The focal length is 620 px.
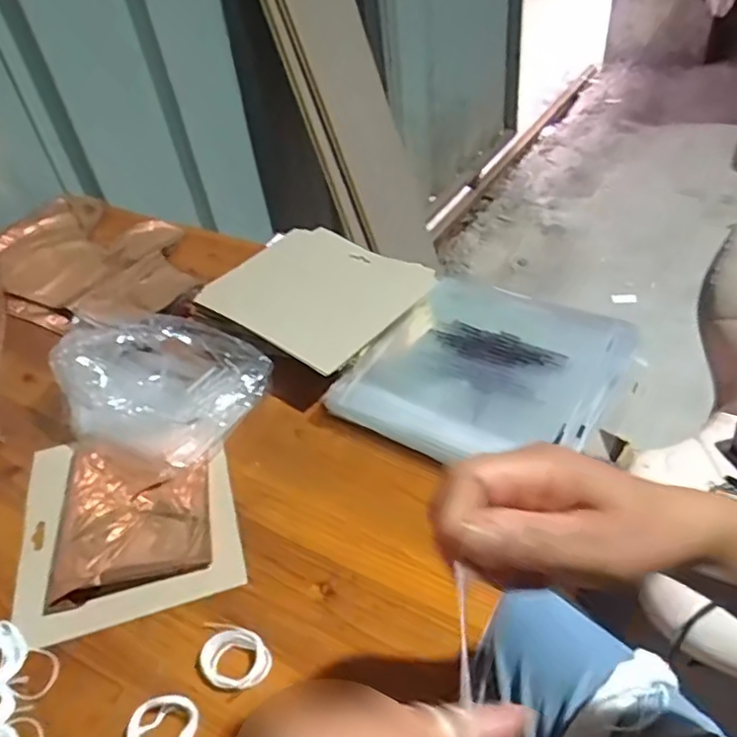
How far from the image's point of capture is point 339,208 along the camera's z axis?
4.610 ft

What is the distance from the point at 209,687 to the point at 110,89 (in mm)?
1051

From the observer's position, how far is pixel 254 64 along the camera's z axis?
121.5 centimetres

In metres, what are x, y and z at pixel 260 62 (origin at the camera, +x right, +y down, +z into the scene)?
(-0.213, -0.602, 1.212)

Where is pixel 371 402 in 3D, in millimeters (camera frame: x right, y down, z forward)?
(3, 30, 536)

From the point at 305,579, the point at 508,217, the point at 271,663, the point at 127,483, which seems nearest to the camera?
the point at 271,663

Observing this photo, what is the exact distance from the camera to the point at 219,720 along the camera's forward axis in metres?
0.375

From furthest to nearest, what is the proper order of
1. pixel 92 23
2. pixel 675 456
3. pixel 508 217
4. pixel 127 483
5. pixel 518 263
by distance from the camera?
pixel 508 217 → pixel 518 263 → pixel 92 23 → pixel 675 456 → pixel 127 483

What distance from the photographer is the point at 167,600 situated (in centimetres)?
43.9

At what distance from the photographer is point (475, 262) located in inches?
84.75

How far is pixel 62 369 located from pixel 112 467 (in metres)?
0.103

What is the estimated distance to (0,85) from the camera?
33.85 inches

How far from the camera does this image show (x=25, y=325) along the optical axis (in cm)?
70.1

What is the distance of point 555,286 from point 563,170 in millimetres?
794

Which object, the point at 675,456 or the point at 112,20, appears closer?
the point at 675,456

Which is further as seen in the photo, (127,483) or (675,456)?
(675,456)

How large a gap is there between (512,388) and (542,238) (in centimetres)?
171.7

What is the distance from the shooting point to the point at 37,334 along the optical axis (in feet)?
2.266

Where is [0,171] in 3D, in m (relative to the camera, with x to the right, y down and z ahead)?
(-0.531, -0.284, 0.888)

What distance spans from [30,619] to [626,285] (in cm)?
175.1

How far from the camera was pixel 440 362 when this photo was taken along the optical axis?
576 millimetres

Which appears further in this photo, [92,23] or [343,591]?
[92,23]

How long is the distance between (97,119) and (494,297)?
886 mm
